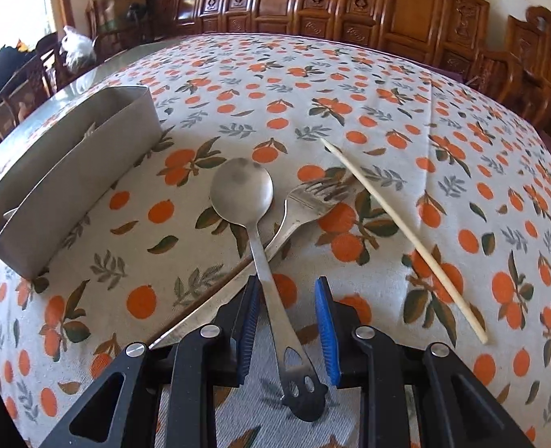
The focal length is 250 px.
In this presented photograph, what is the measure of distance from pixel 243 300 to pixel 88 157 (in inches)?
6.64

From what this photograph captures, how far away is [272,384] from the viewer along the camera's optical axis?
3.96 inches

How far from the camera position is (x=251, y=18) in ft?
3.431

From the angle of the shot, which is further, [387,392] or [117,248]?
[117,248]

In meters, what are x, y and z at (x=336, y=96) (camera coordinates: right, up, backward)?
(0.072, 0.155, -0.269)

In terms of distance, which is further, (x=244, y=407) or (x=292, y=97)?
(x=292, y=97)

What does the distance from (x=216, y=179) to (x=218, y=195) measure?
0.012m

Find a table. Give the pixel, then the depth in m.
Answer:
(370,84), 0.299 m

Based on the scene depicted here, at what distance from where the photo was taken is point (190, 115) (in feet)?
0.821

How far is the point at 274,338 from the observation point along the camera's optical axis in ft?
0.353

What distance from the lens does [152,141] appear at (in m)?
0.212

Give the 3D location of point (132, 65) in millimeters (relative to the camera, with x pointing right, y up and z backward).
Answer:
(-383, 415, -477)

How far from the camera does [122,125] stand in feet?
0.560

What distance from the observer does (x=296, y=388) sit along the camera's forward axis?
0.297 ft

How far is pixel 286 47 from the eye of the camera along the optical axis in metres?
0.429

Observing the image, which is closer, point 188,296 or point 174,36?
point 188,296

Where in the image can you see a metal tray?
(70, 177)

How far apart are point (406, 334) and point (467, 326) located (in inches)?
1.77

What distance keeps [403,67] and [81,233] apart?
57.2 centimetres
